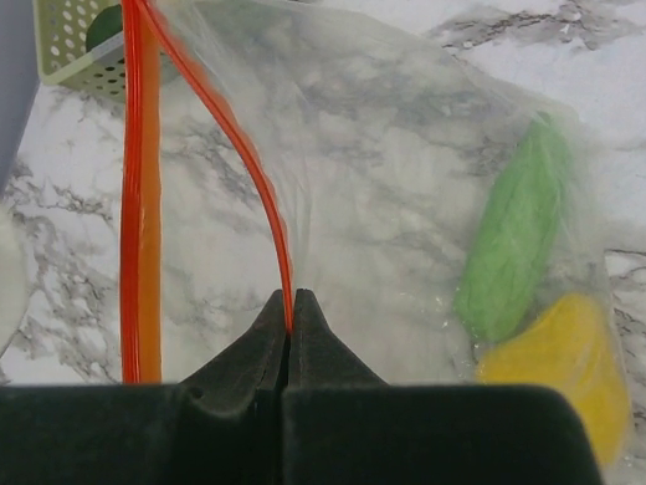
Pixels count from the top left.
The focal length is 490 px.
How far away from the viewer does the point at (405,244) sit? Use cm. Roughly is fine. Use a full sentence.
Seen from the camera, the point at (405,244) lies at a depth of 34 centimeters.
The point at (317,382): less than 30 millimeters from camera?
No.
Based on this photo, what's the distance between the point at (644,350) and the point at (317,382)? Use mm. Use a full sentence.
The real-world distance between the point at (644,350) and the point at (317,382) is approximately 267 millimeters.
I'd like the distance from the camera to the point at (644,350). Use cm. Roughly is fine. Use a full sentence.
The point at (644,350) has a depth from the camera of 27 centimeters.
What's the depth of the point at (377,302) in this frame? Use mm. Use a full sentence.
The range from the camera to the point at (377,302) is 343 millimeters.
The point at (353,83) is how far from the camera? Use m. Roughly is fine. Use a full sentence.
The distance from the camera to the point at (353,83) is 0.37 meters.
